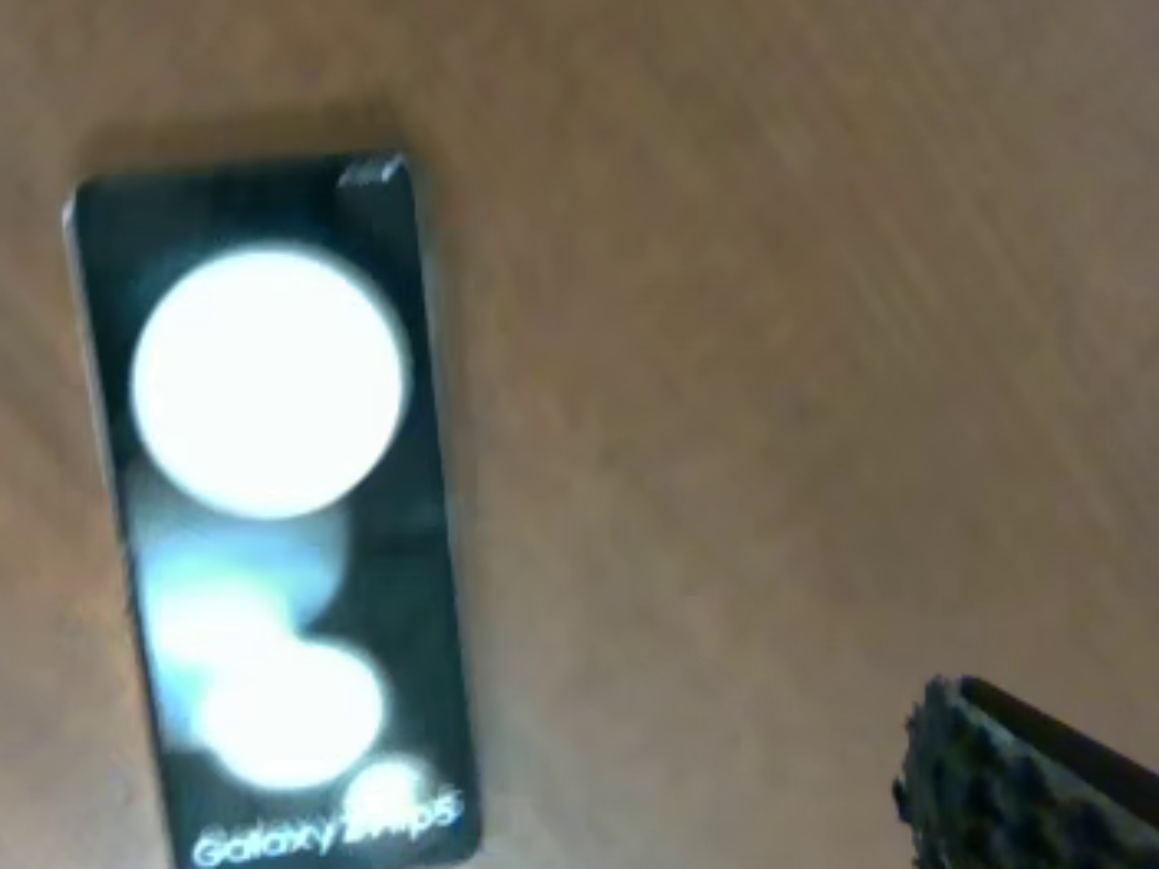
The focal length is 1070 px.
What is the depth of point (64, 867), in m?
0.24
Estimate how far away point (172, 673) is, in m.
0.23
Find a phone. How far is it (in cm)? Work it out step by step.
Location: (245, 261)
Edges: (123, 544), (446, 507)
Size in the image = √((446 − 123)² + (544 − 507)²) = 325 px
Real size ≈ 7.0 cm
Distance from the camera = focal length × real size ÷ size in the image = 1070 × 7.0 ÷ 325 = 23.0 cm
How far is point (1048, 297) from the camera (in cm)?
25.8
